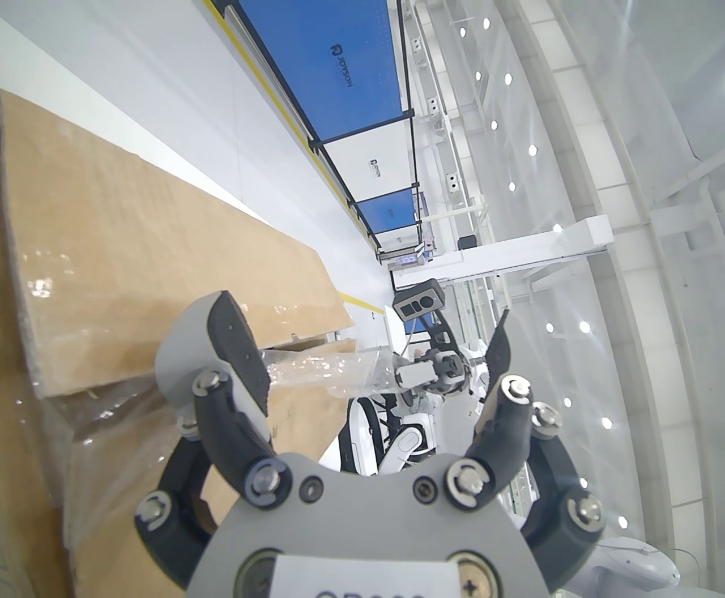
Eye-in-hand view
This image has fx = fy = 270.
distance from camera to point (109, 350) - 9 cm
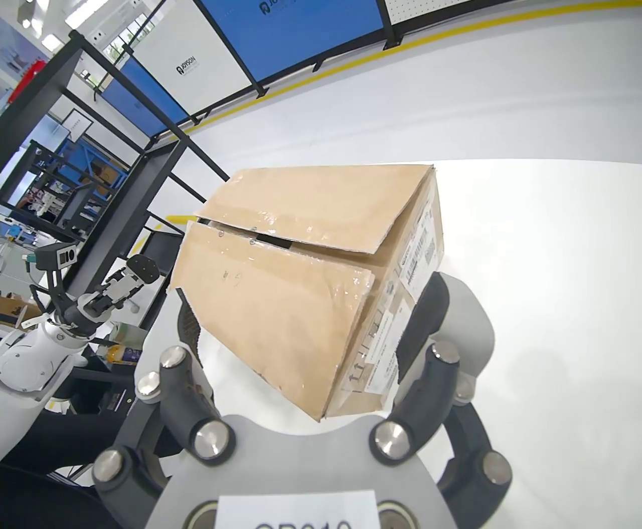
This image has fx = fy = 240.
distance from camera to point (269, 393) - 39 cm
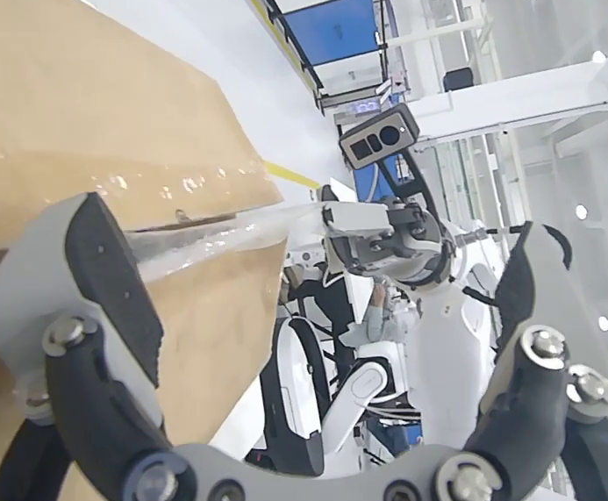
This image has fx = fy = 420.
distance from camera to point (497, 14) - 571 cm
